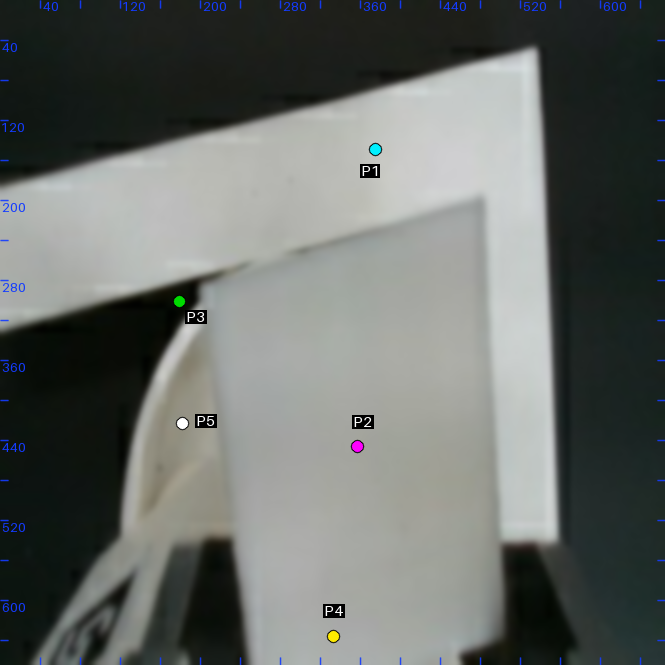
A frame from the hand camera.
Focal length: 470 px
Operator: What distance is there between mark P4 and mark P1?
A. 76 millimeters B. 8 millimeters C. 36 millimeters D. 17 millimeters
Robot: A.
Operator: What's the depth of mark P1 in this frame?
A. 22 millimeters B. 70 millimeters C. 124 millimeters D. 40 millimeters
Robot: C.
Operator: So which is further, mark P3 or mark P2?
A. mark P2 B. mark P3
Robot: B.
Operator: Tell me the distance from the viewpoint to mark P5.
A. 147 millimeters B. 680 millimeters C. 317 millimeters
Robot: A.
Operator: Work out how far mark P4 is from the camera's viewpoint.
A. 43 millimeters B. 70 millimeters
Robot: B.
